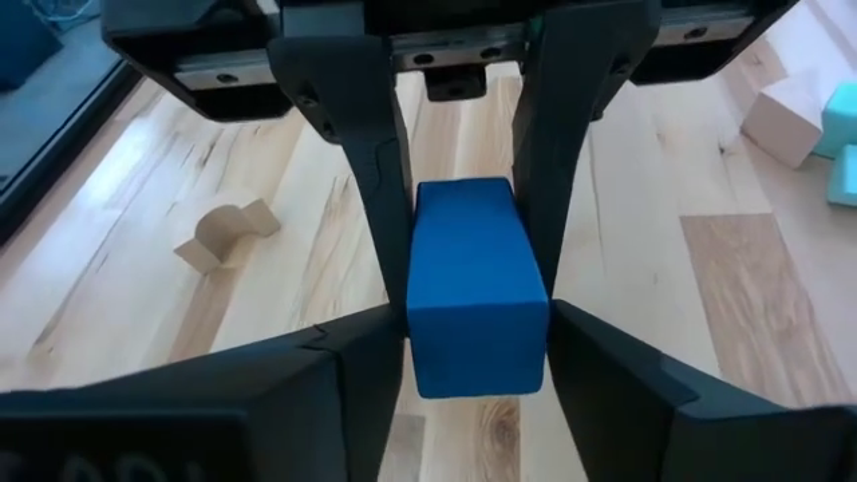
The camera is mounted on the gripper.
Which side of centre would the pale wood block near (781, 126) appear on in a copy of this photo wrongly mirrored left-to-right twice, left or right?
right
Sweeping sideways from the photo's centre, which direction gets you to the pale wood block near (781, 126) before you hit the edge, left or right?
right
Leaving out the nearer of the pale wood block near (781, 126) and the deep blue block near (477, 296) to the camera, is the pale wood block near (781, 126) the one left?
yes
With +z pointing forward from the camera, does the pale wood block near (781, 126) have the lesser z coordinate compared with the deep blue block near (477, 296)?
no
